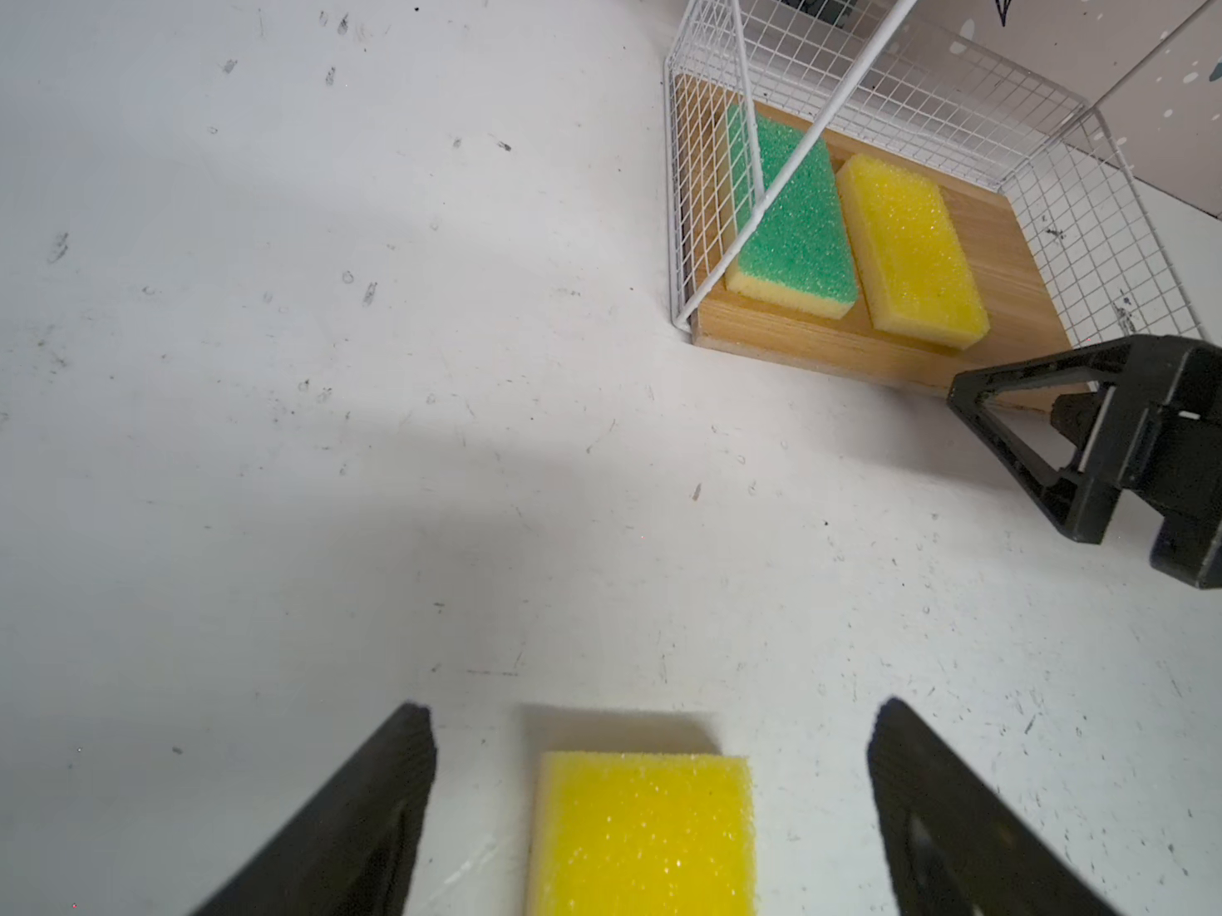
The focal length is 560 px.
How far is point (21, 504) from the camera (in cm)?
16.5
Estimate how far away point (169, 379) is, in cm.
19.3
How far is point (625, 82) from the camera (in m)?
0.352
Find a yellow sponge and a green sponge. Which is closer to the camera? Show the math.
Yellow sponge: pixel (926, 304), depth ≈ 31.1 cm
Green sponge: pixel (793, 266), depth ≈ 28.1 cm
Compare the depths: 28.1 < 31.1
Answer: green sponge
